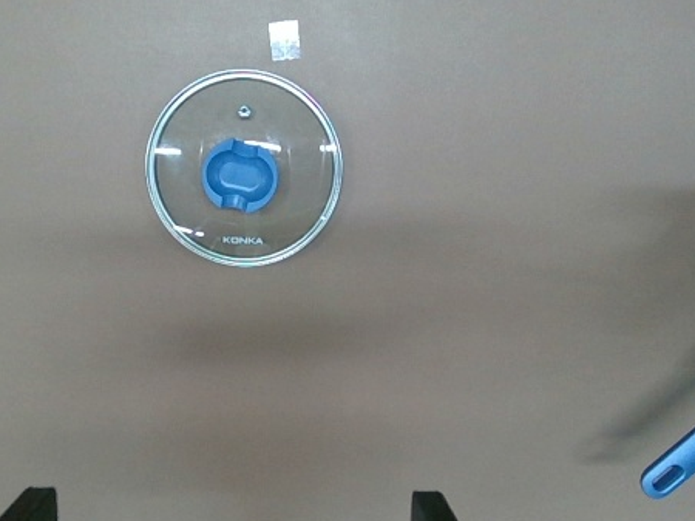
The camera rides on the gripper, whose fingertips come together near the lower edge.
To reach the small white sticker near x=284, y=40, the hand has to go right.
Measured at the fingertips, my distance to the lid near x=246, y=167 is 0.35 m.
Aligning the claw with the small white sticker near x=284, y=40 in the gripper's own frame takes 0.02 m to the right and 0.23 m up.
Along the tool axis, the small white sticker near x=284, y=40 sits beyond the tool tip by 0.36 m.
